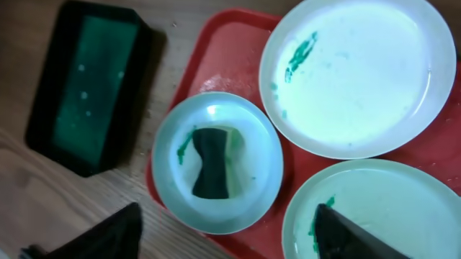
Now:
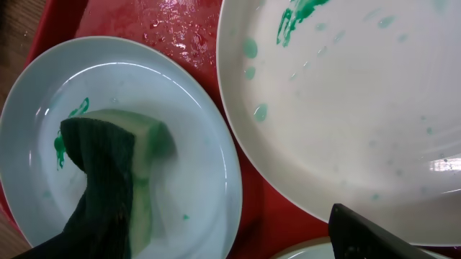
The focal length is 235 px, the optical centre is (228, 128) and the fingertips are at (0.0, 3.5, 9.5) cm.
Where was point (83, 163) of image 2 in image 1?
[202, 151]
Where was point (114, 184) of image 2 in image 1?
[217, 159]
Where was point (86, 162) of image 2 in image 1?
[204, 149]
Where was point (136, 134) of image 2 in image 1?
[227, 131]
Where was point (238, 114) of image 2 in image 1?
[273, 116]
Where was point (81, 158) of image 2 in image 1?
[200, 148]
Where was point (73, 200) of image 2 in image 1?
[188, 183]
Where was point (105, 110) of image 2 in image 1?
[207, 127]
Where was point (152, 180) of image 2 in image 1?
[233, 160]
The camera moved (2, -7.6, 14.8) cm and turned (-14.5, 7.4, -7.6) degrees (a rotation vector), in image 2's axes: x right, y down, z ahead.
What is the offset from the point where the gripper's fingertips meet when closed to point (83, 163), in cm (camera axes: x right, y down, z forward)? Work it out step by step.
In image 1: (202, 151)
Lens distortion: small
Without the rotation = (202, 151) rotated by (14.5, -7.4, 7.6) degrees = (171, 85)
Parallax in x = 171 - 83 = 88 px
Pixels from centre = 171 - 228 = -57 px
Depth = (focal length * move right - pixels from centre * move ahead) / parallax = (235 * 2 - (-57) * 14.8) / 88 = (470 - (-843.6)) / 88 = 1313.6 / 88 = 14.9 cm
Right of the camera = (x - centre x) * depth / focal length = (83 - 228) * 14.9 / 235 = -9.2 cm
Down from the camera = (y - centre y) * depth / focal length = (163 - 128) * 14.9 / 235 = 2.2 cm
From the fingertips = (right, down, depth) - fingertips = (-9.2, 2.2, 14.9) - (0.0, 3.5, 9.5) = (-9.2, -1.3, 5.4) cm
Is that point where the fingertips would close? no
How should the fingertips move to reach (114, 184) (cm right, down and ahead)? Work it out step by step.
In image 1: (217, 159)
Lens distortion: small
Without the rotation = (217, 159) rotated by (14.5, -7.4, 7.6) degrees = (186, 96)
Parallax in y = 96 - 184 = -88 px
Pixels from centre = 96 - 128 = -32 px
Depth = (focal length * move down - pixels from centre * move ahead) / parallax = (235 * (-7.6) - (-32) * 14.8) / (-88) = (-1786 - (-473.6)) / (-88) = -1312.4 / (-88) = 14.9 cm
Right of the camera = (x - centre x) * depth / focal length = (114 - 228) * 14.9 / 235 = -7.2 cm
Down from the camera = (y - centre y) * depth / focal length = (184 - 128) * 14.9 / 235 = 3.6 cm
From the fingertips = (right, down, depth) - fingertips = (-7.2, 3.6, 14.9) - (0.0, 3.5, 9.5) = (-7.2, 0.1, 5.4) cm
Is that point where the fingertips would close? no
